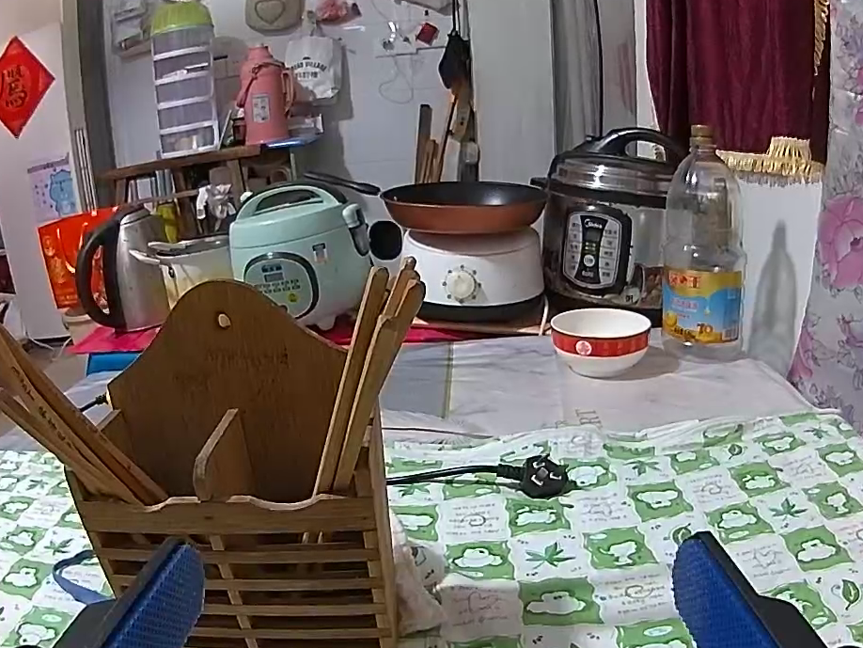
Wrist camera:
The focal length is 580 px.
- Which side of the image would the red-rimmed bowl at pixel (603,341) move toward on its way to the slatted wooden utensil holder at pixel (227,405), the left or the right?
- left
- Estimate the width of the red-rimmed bowl at pixel (603,341): is it above 10 inches?
- no
- Camera-relative depth: does the red-rimmed bowl at pixel (603,341) move closer or farther to get to the slatted wooden utensil holder at pixel (227,405)?
- closer
